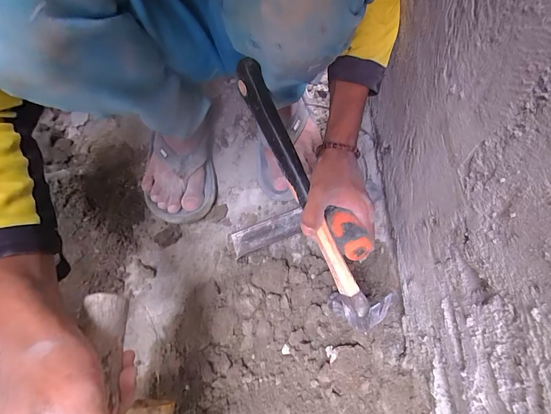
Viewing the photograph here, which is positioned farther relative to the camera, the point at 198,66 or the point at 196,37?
the point at 198,66

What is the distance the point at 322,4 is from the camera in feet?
0.656

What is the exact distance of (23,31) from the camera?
0.698 ft

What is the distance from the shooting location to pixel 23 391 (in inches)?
8.47

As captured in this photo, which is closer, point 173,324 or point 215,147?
point 173,324

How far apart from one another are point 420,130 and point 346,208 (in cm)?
11.3

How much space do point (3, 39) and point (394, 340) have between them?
46.7cm

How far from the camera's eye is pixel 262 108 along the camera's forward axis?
35.8 cm

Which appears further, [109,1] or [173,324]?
[173,324]

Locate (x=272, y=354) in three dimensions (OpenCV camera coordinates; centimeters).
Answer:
(-0.3, 21.1, 46.1)

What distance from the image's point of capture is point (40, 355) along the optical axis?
22.5 cm

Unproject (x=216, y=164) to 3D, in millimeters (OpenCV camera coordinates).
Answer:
(-108, -78, 610)

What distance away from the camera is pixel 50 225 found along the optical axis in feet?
1.029

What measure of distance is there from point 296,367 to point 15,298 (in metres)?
0.335

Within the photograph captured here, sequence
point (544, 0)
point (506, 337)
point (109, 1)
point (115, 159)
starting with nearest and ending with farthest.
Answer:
point (544, 0) < point (506, 337) < point (109, 1) < point (115, 159)

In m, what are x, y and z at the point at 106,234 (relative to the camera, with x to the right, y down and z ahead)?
(-0.266, 0.044, 0.544)

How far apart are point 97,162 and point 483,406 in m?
0.650

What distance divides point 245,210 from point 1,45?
382mm

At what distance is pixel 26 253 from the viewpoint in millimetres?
276

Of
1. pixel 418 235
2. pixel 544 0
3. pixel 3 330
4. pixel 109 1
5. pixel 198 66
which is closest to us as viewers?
pixel 544 0

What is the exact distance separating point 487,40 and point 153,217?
52.4cm

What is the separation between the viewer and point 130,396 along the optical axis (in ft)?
0.879

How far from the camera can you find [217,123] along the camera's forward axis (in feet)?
2.076
